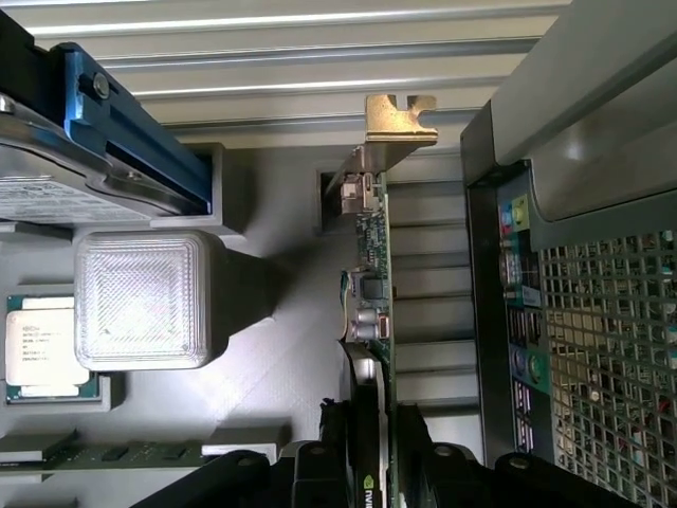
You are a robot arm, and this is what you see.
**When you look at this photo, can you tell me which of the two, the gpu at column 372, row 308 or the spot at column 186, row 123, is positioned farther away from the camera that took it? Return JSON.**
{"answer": "spot at column 186, row 123"}

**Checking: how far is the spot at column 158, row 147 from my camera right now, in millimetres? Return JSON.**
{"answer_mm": 138}

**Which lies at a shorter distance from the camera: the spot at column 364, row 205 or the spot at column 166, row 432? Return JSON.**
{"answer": "spot at column 364, row 205"}

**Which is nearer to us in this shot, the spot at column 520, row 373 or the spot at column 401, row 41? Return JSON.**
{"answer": "spot at column 520, row 373"}

